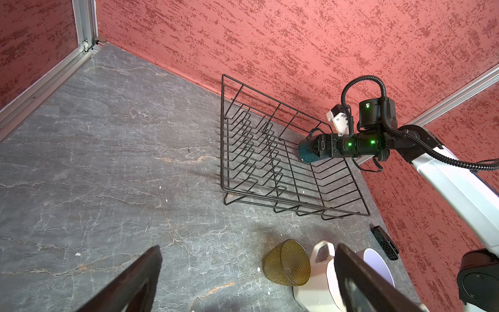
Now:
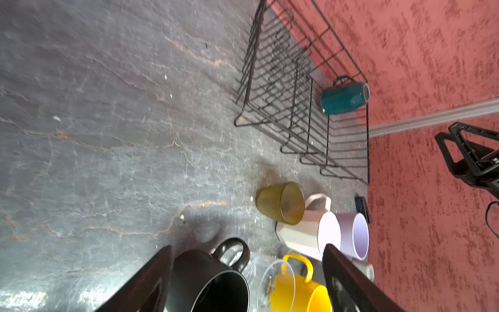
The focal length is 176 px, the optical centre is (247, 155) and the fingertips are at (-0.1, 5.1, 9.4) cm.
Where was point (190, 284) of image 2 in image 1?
out of view
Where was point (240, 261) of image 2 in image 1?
out of view
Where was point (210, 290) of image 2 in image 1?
out of view
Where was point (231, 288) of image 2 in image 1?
out of view
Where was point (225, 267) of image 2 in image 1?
out of view
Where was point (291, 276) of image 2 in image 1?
out of view
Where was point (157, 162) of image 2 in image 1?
[162, 263]
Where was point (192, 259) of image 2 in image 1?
out of view
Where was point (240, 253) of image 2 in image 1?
out of view
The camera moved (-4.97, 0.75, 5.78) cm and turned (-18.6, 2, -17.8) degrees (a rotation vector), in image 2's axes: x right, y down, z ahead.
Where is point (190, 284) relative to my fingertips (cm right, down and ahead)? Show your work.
Match in image 1: out of view, so can't triangulate
Estimated depth ≈ 20.4 cm
Right of the camera ≈ -6.6 cm
Down from the camera ≈ 14.1 cm
Offset = (right, down, depth) - fingertips = (-6.6, 14.1, 20.4) - (-0.1, 5.1, 9.4) = (-6.5, 9.0, 11.0) cm
Is that point where the fingertips would close? no
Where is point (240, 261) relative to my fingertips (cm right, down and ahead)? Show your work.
Match in image 1: out of view, so can't triangulate
Estimated depth ≈ 24.4 cm
Right of the camera ≈ -1.0 cm
Down from the camera ≈ 13.8 cm
Offset = (right, down, depth) - fingertips = (-1.0, 13.8, 24.4) - (-0.1, 5.1, 9.4) = (-0.9, 8.7, 15.0) cm
Is that point where the fingertips would close? no
